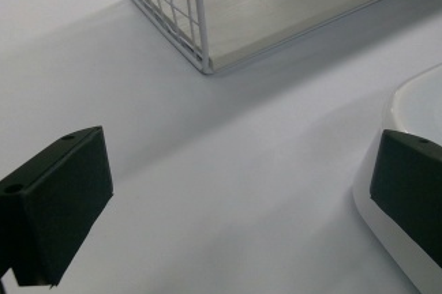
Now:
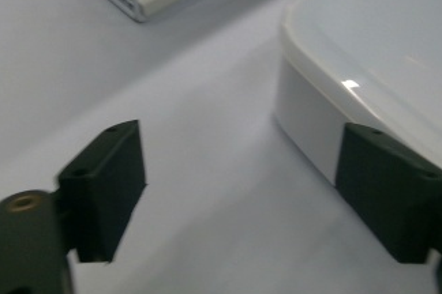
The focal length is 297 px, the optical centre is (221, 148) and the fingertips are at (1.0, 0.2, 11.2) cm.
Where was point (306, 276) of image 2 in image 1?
out of view
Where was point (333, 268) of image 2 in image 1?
out of view
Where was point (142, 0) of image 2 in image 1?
[212, 54]
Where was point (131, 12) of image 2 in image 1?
[199, 64]
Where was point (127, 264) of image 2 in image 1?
out of view
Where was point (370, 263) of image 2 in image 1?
out of view
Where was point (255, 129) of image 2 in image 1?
[325, 211]
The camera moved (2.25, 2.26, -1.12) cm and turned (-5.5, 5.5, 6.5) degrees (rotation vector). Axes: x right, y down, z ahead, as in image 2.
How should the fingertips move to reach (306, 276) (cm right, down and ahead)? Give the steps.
In image 1: out of view, so can't triangulate
Depth by eye ≈ 12.9 cm
Right of the camera = (x - centre x) × depth / focal length = (306 - 221) × 12.9 / 297 = 3.7 cm
Down from the camera = (y - centre y) × depth / focal length = (276 - 148) × 12.9 / 297 = 5.6 cm
Offset = (right, down, depth) - fingertips = (3.7, 5.6, 12.9) - (1.0, 0.2, 11.2) = (2.7, 5.4, 1.7) cm
If I closed now, would that point be between the fingertips? no
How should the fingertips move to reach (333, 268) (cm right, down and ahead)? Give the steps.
In image 1: out of view, so can't triangulate
Depth by eye ≈ 13.0 cm
Right of the camera = (x - centre x) × depth / focal length = (333 - 221) × 13.0 / 297 = 4.9 cm
Down from the camera = (y - centre y) × depth / focal length = (268 - 148) × 13.0 / 297 = 5.3 cm
Offset = (right, down, depth) - fingertips = (4.9, 5.3, 13.0) - (1.0, 0.2, 11.2) = (3.9, 5.1, 1.8) cm
If I closed now, would that point be between the fingertips? no
